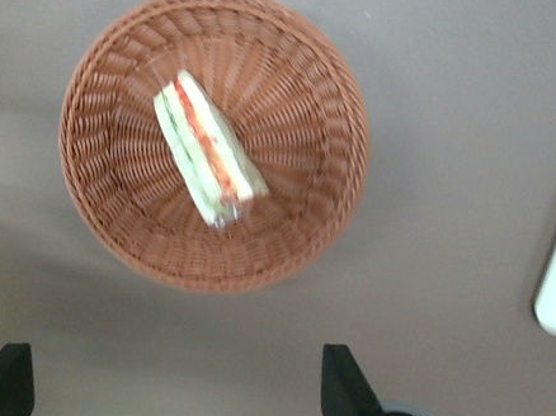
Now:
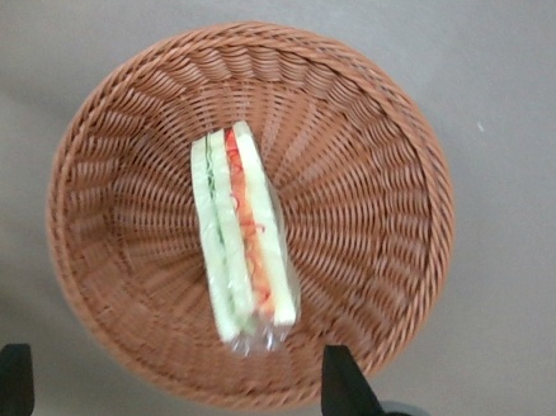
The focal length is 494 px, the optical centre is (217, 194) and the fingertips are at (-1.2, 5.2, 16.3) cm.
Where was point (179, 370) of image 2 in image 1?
[201, 273]
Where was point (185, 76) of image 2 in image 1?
[132, 51]
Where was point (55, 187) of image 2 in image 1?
[66, 163]
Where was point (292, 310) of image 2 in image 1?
[249, 188]
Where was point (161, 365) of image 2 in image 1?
[187, 274]
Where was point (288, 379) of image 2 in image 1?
[284, 254]
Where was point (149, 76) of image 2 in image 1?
[104, 60]
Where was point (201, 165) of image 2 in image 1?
[163, 112]
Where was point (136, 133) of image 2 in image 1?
[112, 106]
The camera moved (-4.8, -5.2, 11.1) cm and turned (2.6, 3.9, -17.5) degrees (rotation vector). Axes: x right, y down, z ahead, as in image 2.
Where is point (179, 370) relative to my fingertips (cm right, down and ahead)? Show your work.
In image 1: (201, 273)
Lens distortion: small
Without the rotation = (201, 273) rotated by (-2.6, -3.9, 17.5) degrees = (141, 283)
Disparity in y = 283 - 370 = -87 px
Pixels from centre = 283 - 194 = 89 px
Depth = (focal length * move down - pixels from centre * move ahead) / disparity = (494 * (-5.2) - 89 * 11.1) / (-87) = (-2568.8 - 987.9) / (-87) = -3556.7 / (-87) = 40.9 cm
Right of the camera = (x - centre x) * depth / focal length = (179 - 217) * 40.9 / 494 = -3.1 cm
Down from the camera = (y - centre y) * depth / focal length = (370 - 194) * 40.9 / 494 = 14.6 cm
From the fingertips = (right, down, depth) - fingertips = (-3.1, 14.6, 40.9) - (-1.2, 5.2, 16.3) = (-1.9, 9.4, 24.6) cm
Between the fingers? no
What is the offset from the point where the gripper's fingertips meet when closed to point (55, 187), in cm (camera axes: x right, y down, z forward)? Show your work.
In image 1: (66, 163)
Lens distortion: small
Without the rotation = (66, 163) rotated by (-2.6, -3.9, 17.5) degrees = (43, 135)
Disparity in y = 135 - 187 = -52 px
Pixels from centre = 135 - 194 = -59 px
Depth = (focal length * move down - pixels from centre * move ahead) / disparity = (494 * (-5.2) - (-59) * 11.1) / (-52) = (-2568.8 - (-654.9)) / (-52) = -1913.9 / (-52) = 36.8 cm
Right of the camera = (x - centre x) * depth / focal length = (55 - 217) * 36.8 / 494 = -12.1 cm
Down from the camera = (y - centre y) * depth / focal length = (187 - 194) * 36.8 / 494 = -0.5 cm
From the fingertips = (right, down, depth) - fingertips = (-12.1, -0.5, 36.8) - (-1.2, 5.2, 16.3) = (-10.9, -5.7, 20.5) cm
Between the fingers? no
